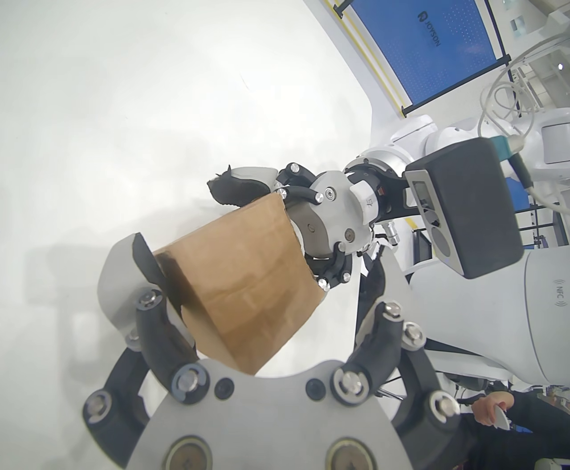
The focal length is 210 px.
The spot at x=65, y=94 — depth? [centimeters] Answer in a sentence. The range from the camera to the spot at x=65, y=94 is 14 cm.
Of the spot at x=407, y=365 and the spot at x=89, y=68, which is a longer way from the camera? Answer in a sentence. Looking at the spot at x=407, y=365 and the spot at x=89, y=68, the one further back is the spot at x=89, y=68.
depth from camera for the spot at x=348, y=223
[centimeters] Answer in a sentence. The camera is separated from the spot at x=348, y=223 by 18 cm.
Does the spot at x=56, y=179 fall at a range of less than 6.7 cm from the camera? no
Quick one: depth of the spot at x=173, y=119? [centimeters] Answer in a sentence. In camera coordinates, the spot at x=173, y=119 has a depth of 19 cm.
